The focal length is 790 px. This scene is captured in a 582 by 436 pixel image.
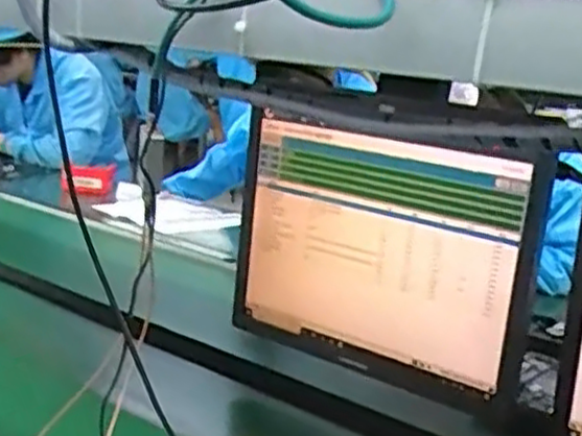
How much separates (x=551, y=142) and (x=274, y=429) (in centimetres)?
57.8

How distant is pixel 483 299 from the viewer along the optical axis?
0.78m

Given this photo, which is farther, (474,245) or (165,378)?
(165,378)

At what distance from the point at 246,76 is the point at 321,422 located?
0.49 meters

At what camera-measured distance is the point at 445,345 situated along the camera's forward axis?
2.626 feet

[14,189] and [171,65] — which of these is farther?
[14,189]

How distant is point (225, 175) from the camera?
78.54 inches

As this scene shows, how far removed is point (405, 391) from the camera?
87.6 cm

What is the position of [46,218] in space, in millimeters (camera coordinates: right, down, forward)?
(-467, 1, 1513)

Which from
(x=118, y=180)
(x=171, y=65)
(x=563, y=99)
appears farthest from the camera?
(x=118, y=180)

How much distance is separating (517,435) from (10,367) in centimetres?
60.4

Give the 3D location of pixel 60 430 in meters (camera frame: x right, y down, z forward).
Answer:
(-0.223, 0.206, 0.765)

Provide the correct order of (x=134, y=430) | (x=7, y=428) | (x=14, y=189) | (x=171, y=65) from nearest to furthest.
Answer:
(x=171, y=65) < (x=134, y=430) < (x=7, y=428) < (x=14, y=189)

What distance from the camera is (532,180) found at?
2.379ft

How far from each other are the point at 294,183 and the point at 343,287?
128 millimetres

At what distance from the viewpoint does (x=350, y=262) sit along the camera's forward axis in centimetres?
86.2

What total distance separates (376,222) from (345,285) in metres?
0.08

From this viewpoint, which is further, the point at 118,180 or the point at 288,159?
the point at 118,180

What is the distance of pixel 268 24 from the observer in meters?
0.52

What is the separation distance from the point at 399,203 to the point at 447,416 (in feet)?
0.81

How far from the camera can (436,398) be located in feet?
2.78

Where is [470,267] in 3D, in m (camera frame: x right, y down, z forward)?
(0.177, 0.049, 0.782)

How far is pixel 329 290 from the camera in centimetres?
88.7
